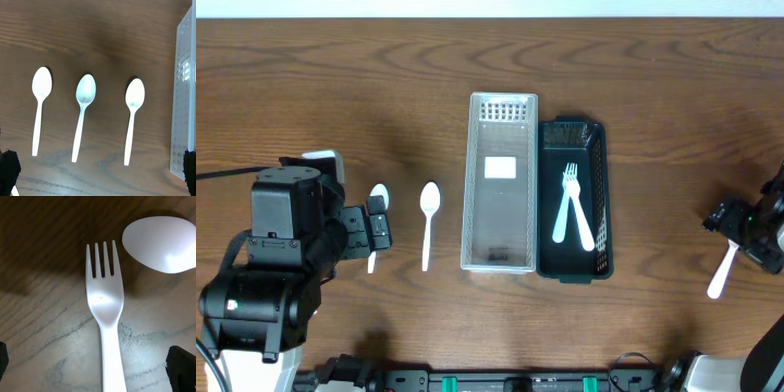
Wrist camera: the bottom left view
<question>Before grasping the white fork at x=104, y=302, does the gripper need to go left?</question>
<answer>No.</answer>
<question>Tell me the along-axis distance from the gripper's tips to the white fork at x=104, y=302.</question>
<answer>About 0.039 metres.</answer>
